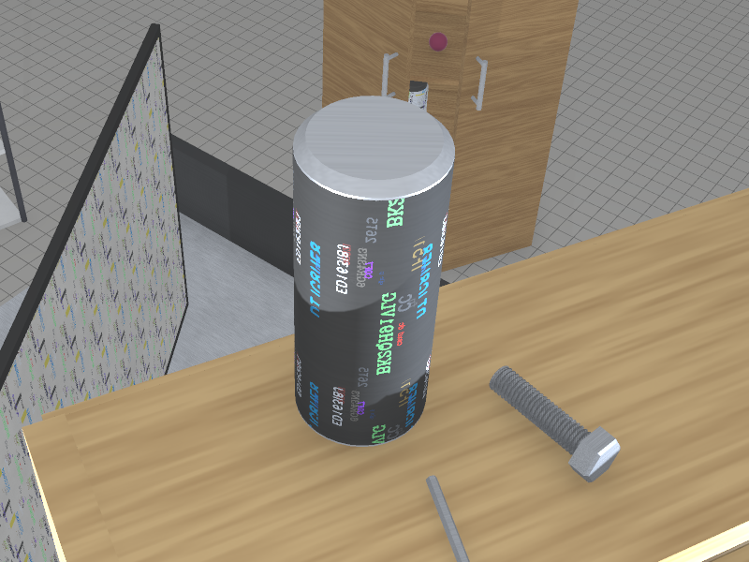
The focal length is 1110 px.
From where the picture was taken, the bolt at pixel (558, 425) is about 0.43 meters away.
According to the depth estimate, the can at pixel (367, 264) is 0.37 meters from the camera.
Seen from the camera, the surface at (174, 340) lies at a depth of 1.21 meters.
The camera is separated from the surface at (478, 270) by 2.69 meters.
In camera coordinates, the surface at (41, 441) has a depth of 0.43 meters.
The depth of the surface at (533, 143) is 2.51 meters.
